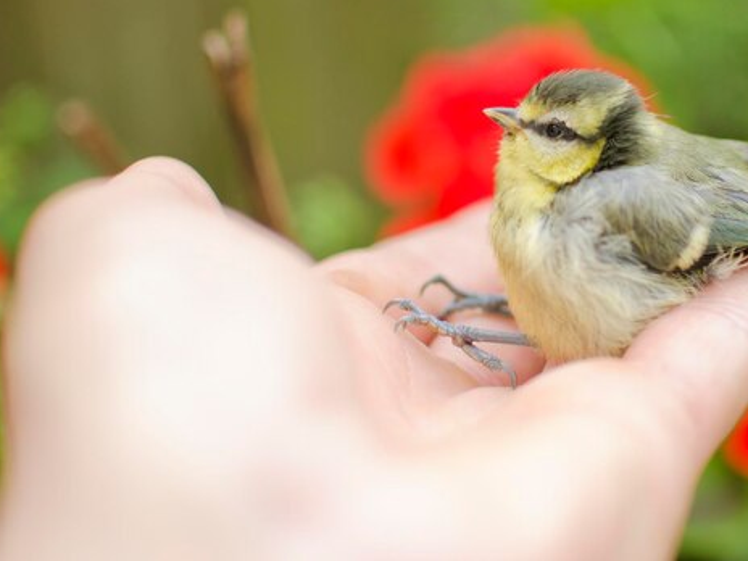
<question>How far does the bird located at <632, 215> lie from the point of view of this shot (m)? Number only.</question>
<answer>0.324</answer>
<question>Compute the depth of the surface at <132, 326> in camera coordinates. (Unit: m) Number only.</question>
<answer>0.260</answer>
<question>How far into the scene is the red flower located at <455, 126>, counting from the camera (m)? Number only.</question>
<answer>0.389</answer>
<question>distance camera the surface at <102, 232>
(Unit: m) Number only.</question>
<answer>0.269</answer>
